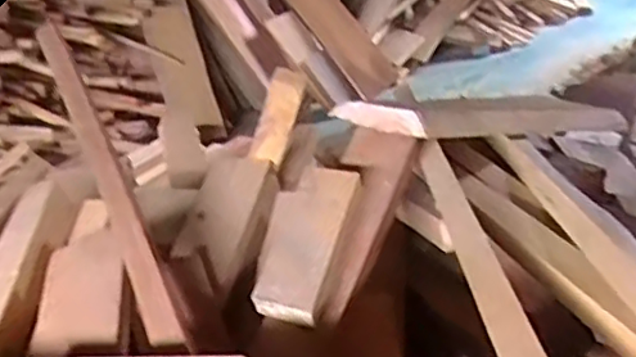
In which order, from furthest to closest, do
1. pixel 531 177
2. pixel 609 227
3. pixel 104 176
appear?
pixel 104 176
pixel 531 177
pixel 609 227

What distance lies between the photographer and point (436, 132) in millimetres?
1301

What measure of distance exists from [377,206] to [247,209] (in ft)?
0.807

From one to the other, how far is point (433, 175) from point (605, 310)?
1.478 ft

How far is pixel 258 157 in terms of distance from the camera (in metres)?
1.381

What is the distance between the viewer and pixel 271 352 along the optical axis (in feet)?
3.827

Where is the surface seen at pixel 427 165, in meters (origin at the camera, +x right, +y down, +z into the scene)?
(0.180, -0.022, 1.219)

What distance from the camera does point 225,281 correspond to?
1.217 meters

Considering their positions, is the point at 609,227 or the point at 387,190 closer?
the point at 609,227

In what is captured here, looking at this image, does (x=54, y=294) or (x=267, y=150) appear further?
(x=267, y=150)

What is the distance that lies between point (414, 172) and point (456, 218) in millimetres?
250

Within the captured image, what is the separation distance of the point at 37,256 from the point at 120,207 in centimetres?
24.0

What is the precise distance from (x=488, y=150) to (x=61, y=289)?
775 millimetres

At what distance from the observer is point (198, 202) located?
4.413ft

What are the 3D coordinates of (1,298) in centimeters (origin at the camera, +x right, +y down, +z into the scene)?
(-52.7, 20.0, 121.7)

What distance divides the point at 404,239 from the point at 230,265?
348mm

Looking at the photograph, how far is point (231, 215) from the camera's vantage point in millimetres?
1292

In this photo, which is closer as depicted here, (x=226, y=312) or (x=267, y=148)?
(x=226, y=312)

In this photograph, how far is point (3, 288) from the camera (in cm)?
124.1

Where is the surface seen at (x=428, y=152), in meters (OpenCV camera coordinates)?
(0.187, -0.045, 1.256)

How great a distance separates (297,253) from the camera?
3.487ft

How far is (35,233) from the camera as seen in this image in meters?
1.360

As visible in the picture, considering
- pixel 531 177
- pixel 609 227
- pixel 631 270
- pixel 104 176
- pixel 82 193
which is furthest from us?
pixel 82 193
